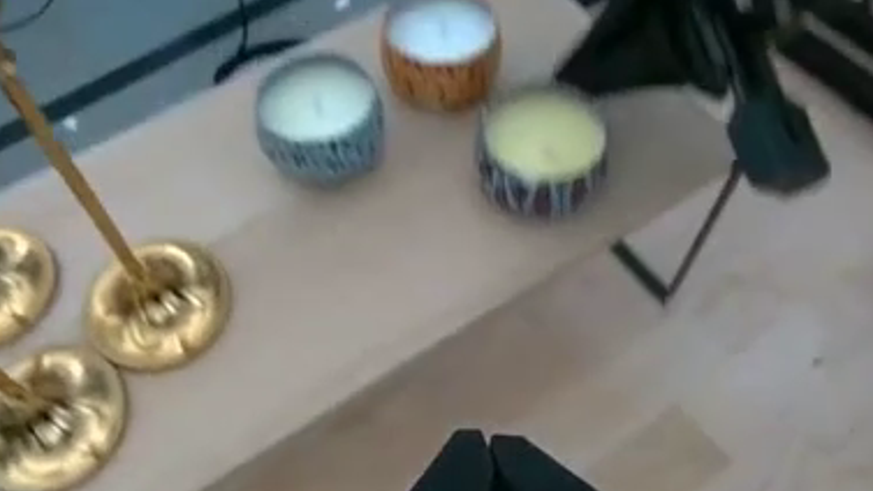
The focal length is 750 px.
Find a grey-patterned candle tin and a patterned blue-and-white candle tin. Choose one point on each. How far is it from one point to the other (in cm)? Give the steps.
Grey-patterned candle tin: pixel (320, 163), depth ≈ 35.0 cm
Patterned blue-and-white candle tin: pixel (320, 107), depth ≈ 36.0 cm
Gap across the image ≈ 2.9 cm
Depth gap = 36.0 − 35.0 = 1.0 cm
Distance = √(gap across the image² + depth gap²) = √(2.9² + 1.0²) = 3.1 cm
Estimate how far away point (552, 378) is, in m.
0.483
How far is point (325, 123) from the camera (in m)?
0.355
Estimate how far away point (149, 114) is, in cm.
170.3
